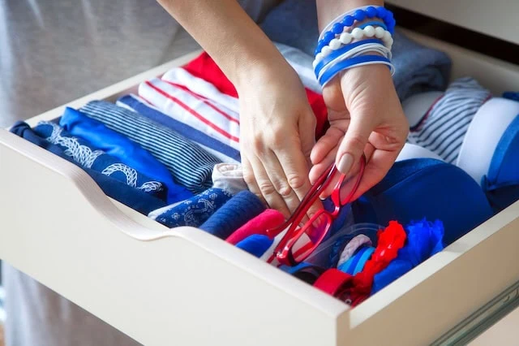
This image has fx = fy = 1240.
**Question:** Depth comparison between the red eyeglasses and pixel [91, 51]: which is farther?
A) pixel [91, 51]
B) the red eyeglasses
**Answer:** A

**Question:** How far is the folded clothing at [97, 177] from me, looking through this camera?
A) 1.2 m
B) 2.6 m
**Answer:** A

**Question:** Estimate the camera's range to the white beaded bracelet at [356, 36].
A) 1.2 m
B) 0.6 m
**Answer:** A

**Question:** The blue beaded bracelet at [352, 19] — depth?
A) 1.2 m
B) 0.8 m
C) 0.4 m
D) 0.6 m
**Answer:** A

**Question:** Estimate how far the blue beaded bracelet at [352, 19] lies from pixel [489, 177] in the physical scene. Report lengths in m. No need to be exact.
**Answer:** 0.3 m

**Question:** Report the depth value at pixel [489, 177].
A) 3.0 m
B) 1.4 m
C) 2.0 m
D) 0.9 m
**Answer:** B

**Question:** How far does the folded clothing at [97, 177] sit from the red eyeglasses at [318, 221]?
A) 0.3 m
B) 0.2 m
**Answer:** B

